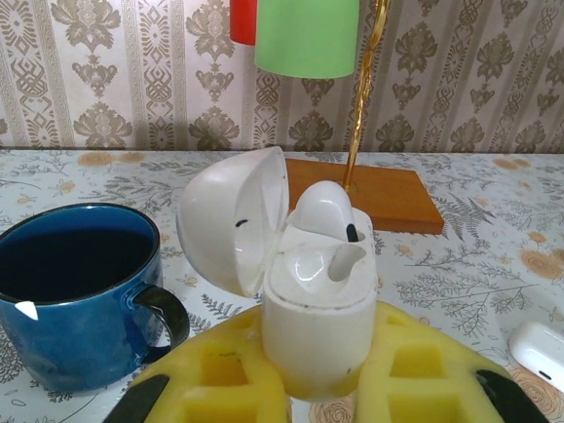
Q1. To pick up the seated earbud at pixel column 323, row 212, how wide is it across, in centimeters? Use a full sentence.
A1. Width-wise, the seated earbud at pixel column 323, row 212 comes in at 1.3cm.

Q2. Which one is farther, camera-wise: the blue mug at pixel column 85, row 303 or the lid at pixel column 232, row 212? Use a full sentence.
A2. Between the blue mug at pixel column 85, row 303 and the lid at pixel column 232, row 212, the one lying at greater depth is the blue mug.

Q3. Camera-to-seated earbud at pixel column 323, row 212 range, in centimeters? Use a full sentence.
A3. Along the camera's viewing axis, the seated earbud at pixel column 323, row 212 is 8.2cm out.

